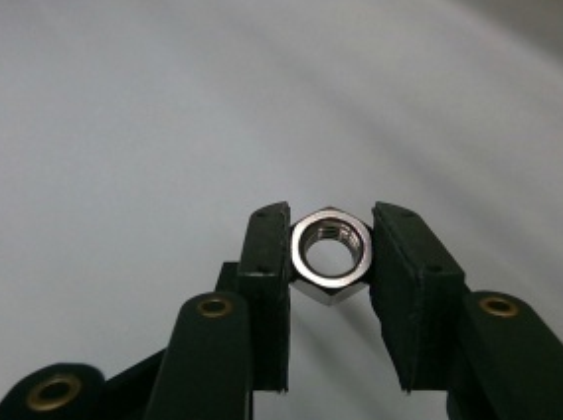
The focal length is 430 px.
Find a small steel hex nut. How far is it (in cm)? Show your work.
Pixel: (328, 223)
Edges: (331, 208), (331, 304)
Apparent size = 304 - 208 = 96 px
Real size: about 2.1 cm
Distance from the camera = focal length * real size / apparent size = 430 * 2.1 / 96 = 9.4 cm
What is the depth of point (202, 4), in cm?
21.0
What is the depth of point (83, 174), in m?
0.163
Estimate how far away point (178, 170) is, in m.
0.161
